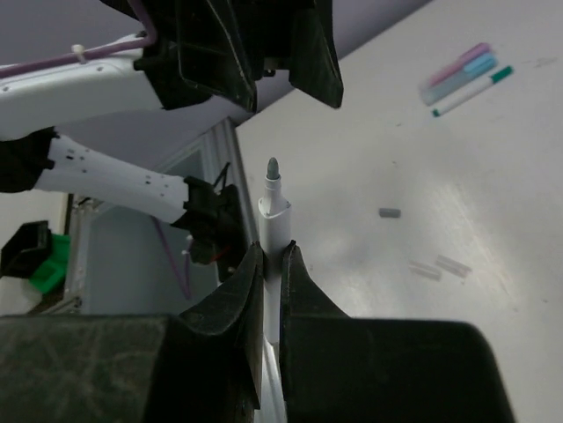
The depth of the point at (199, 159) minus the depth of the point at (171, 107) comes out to 0.468 meters.
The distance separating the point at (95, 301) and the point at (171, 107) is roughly 0.670 meters.
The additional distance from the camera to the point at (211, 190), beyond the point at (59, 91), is 0.267 meters.
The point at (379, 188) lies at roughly 0.558 meters from the camera.
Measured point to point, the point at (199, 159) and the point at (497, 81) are 0.613 meters apart.
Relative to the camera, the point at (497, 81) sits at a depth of 0.524 meters.
